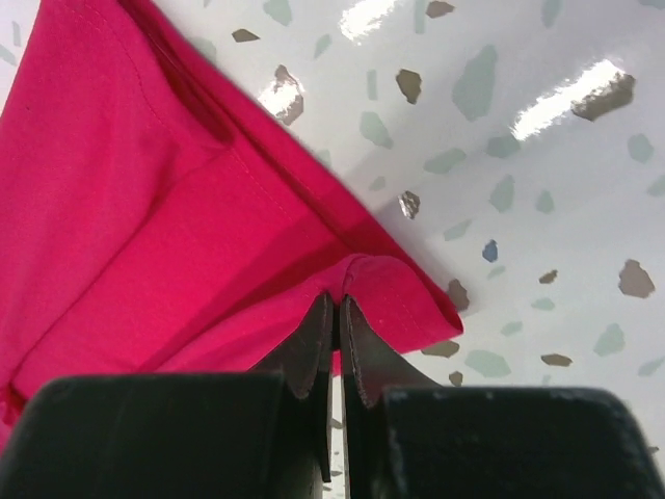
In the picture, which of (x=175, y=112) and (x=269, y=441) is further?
(x=175, y=112)

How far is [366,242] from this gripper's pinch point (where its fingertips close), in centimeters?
4.8

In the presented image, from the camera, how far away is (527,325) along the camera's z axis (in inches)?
7.68

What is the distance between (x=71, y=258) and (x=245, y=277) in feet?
0.354

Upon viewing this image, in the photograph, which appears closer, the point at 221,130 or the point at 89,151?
the point at 221,130

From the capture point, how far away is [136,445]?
0.030m

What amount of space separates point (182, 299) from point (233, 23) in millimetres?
154

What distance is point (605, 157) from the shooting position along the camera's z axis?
0.146 meters

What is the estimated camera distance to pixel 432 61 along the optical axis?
143 mm

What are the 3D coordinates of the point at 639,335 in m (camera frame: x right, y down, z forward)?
(0.135, 0.036, 0.182)

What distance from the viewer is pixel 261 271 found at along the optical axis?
0.703 ft

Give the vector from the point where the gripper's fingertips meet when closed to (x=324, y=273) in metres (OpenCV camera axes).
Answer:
(-0.006, -0.009, 0.048)

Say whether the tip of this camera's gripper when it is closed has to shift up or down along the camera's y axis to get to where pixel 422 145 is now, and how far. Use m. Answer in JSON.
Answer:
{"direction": "up", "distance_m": 0.061}

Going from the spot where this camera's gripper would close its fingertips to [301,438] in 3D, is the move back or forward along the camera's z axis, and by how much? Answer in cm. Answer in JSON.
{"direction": "back", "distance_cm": 9.7}

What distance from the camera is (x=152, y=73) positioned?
163mm

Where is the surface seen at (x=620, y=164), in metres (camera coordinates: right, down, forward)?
(0.101, -0.033, 0.146)

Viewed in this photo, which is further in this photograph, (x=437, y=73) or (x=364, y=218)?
(x=364, y=218)

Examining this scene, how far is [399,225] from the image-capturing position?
183 millimetres

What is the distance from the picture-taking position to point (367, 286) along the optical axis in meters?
0.193

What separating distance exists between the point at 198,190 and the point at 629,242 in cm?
18.9

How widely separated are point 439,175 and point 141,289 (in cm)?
18.6

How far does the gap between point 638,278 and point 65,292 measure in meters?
0.311

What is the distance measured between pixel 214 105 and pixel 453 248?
0.120 meters

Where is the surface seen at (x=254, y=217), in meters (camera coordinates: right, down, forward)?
(-0.042, -0.019, 0.199)

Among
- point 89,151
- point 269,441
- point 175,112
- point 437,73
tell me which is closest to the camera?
point 269,441

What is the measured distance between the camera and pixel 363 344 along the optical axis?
0.096 m

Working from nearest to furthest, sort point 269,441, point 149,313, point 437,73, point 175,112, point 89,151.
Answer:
1. point 269,441
2. point 437,73
3. point 175,112
4. point 89,151
5. point 149,313
